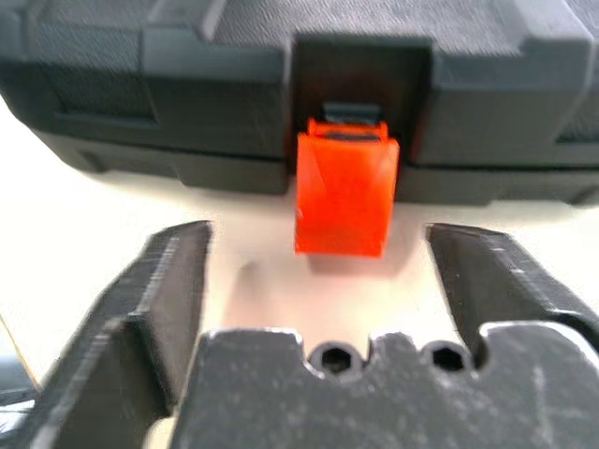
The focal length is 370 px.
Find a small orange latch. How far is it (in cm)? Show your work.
Position in the image: (345, 192)
Edge pixels: (344, 255), (349, 125)
Size in the image = √((349 − 344)² + (255 − 125)²) = 130 px
True size ≈ 3.6 cm
Distance from the camera = focal length × true size / size in the image = 370 × 3.6 / 130 = 10.2 cm
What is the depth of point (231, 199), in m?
0.134
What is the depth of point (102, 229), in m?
0.130
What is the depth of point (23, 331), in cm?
11.2
